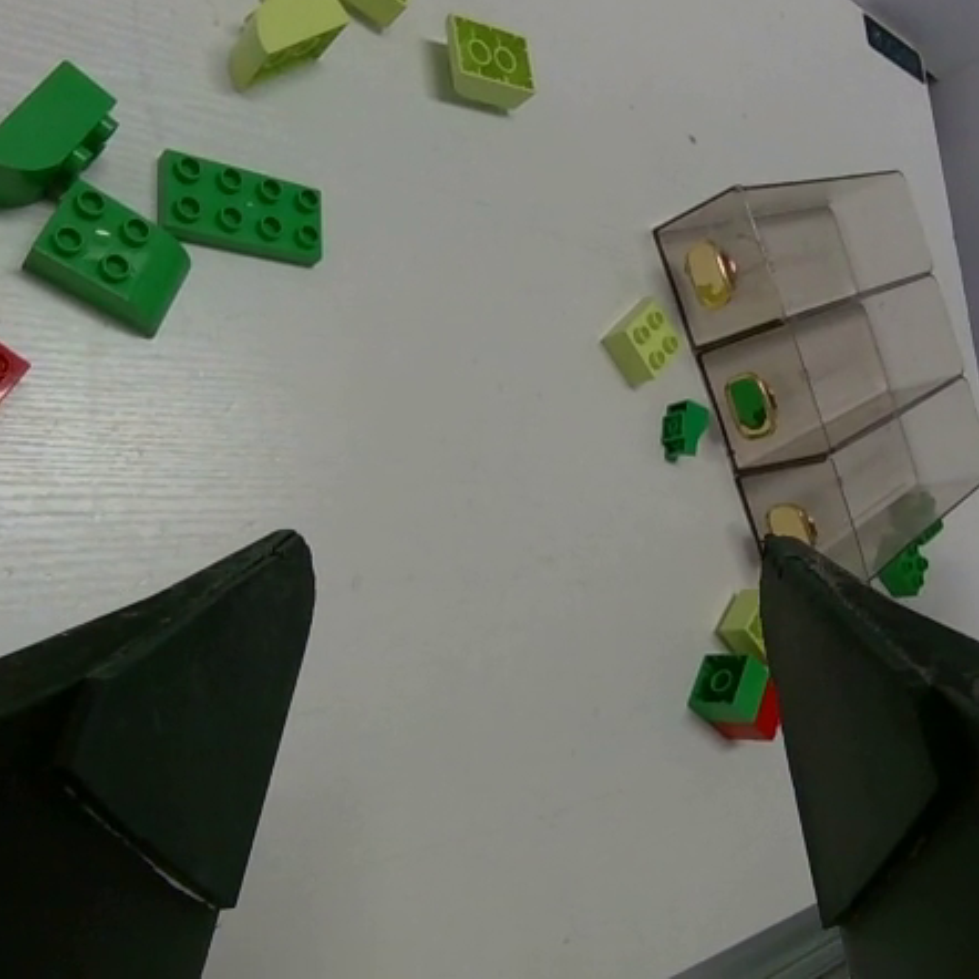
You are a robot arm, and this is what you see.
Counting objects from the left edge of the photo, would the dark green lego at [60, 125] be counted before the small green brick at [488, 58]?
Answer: yes
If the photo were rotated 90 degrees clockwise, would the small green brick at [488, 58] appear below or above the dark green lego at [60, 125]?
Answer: below
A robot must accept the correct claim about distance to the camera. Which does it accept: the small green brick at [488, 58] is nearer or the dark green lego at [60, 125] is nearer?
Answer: the dark green lego is nearer
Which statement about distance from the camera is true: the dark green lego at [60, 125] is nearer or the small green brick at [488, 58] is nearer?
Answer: the dark green lego is nearer
